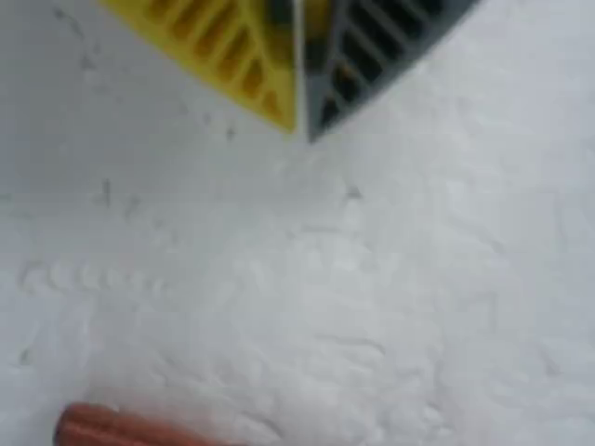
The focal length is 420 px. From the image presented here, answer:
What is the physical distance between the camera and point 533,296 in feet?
0.476

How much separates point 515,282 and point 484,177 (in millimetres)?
38

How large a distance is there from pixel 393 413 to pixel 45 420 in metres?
0.116

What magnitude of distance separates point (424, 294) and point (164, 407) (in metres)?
0.095

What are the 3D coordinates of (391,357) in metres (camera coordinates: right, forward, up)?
(0.035, 0.142, -0.047)

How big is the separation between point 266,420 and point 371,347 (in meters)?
0.042

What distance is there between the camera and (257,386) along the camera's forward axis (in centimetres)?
14.1

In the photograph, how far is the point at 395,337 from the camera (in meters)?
0.143

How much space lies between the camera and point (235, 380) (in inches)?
5.57

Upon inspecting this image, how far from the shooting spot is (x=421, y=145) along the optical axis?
0.153 metres

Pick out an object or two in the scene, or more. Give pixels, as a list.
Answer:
- loose bolt (116, 430)

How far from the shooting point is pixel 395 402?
13.9 cm

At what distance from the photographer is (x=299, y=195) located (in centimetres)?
15.2

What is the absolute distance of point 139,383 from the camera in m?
0.142

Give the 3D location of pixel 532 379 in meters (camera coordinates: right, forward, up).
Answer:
(0.081, 0.140, -0.054)
